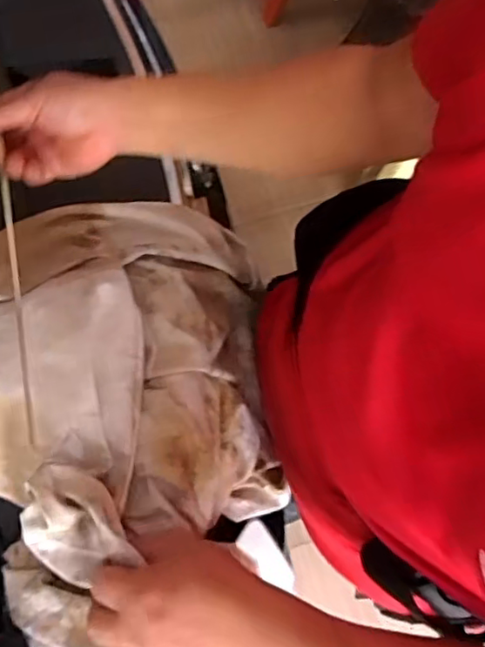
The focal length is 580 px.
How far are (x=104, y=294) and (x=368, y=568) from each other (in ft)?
0.996

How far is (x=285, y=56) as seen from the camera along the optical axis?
6.774 ft

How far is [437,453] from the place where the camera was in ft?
1.123

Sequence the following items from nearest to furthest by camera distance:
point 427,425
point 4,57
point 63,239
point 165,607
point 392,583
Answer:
point 427,425 → point 165,607 → point 392,583 → point 63,239 → point 4,57

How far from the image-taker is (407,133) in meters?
0.474

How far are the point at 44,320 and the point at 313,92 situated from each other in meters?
0.296

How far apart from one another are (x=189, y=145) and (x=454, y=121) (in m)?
0.239

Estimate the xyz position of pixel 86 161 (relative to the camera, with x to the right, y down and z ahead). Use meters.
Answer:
(-0.134, -0.139, 0.470)

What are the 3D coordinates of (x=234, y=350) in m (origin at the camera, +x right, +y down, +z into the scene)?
(-0.014, 0.028, 0.691)

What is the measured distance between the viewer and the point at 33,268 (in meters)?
0.548

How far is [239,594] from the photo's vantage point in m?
0.431

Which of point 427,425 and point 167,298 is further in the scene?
point 167,298

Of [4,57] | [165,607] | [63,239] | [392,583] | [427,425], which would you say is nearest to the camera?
[427,425]

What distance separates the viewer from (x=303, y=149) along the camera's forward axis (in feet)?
1.559

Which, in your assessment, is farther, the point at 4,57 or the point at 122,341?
the point at 4,57

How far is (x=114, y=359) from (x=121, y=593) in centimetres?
17.8

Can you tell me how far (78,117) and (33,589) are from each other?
38.3 cm

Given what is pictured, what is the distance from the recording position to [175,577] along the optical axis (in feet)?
1.410

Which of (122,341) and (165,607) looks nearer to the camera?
(165,607)

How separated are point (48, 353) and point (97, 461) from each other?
10.2 cm

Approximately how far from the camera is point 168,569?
435 millimetres

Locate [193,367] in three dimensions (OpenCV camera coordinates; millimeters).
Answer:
(-48, 37, 543)

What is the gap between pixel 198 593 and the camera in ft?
1.394
